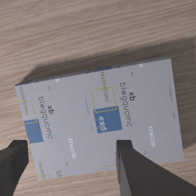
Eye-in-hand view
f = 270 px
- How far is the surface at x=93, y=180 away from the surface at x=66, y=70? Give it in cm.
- 14cm
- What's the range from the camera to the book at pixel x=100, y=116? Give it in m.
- The camera is 0.30m from the book at pixel x=100, y=116.
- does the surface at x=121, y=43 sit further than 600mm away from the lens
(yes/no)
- no
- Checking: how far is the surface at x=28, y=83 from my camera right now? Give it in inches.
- About 12in.
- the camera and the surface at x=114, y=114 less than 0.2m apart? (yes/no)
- no
